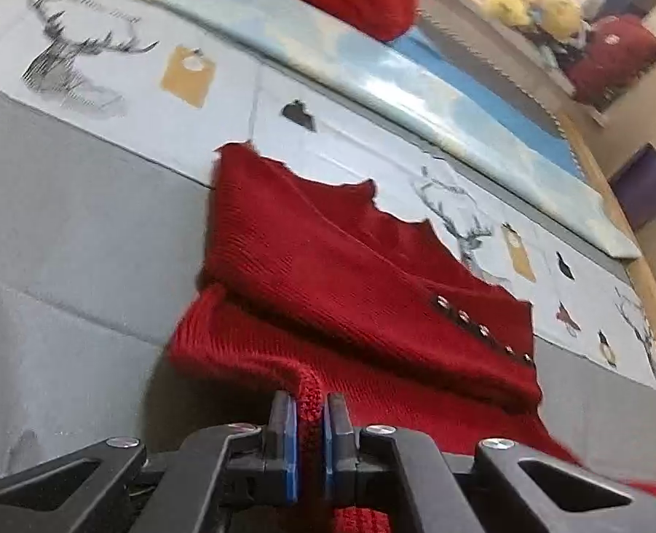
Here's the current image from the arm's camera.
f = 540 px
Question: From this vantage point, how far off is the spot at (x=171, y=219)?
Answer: 502 mm, roughly.

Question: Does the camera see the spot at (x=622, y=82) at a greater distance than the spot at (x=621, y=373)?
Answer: yes

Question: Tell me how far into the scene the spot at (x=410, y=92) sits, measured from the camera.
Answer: About 1036 mm.

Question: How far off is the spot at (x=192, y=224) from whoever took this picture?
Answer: It's 514 mm away.

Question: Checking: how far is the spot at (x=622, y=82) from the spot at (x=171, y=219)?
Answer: They're about 1714 mm apart.

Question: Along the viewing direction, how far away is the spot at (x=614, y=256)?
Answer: About 1244 mm.

